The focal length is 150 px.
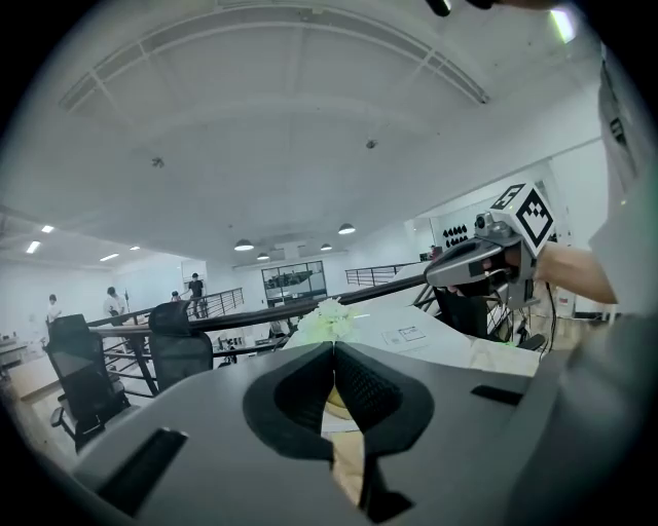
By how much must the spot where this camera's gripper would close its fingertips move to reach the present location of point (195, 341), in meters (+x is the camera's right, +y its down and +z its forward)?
(-0.617, 0.296, 0.413)

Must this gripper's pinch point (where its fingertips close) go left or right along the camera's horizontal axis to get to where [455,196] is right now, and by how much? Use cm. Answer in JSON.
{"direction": "right", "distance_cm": 246.6}

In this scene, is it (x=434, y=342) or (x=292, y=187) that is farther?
(x=292, y=187)

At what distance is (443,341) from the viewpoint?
0.886ft

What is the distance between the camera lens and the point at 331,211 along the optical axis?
17.020 feet

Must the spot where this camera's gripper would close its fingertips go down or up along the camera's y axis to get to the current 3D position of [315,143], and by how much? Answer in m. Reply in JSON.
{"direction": "up", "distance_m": 2.352}

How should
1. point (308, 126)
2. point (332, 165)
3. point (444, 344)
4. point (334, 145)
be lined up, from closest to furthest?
point (444, 344)
point (308, 126)
point (334, 145)
point (332, 165)

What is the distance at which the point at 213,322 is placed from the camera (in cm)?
74.5

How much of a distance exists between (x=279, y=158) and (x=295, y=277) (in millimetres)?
5459

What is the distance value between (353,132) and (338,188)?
1.774 m

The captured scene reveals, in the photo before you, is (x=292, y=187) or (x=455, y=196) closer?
(x=455, y=196)

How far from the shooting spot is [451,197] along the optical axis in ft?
8.303

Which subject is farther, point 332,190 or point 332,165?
point 332,190

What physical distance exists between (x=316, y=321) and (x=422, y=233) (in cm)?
547.1

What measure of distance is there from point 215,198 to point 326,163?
9.402 ft

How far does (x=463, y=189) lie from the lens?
2.300m

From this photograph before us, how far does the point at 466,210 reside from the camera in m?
3.633

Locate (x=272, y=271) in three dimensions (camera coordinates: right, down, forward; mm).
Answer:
(-2815, 369, 7210)

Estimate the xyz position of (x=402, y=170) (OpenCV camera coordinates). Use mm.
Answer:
(1790, -2378, 3364)

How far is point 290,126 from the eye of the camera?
2048 millimetres

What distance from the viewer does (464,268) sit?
0.540 ft

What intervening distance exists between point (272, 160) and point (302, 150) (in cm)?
65.3

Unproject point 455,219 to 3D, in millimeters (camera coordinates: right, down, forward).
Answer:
(3913, -1412, 4018)

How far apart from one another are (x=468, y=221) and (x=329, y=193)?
13.916 ft

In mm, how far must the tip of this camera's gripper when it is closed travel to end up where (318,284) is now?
7453

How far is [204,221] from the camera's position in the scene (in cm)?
360.6

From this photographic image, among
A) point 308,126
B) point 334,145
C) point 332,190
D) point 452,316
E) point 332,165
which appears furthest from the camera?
point 332,190
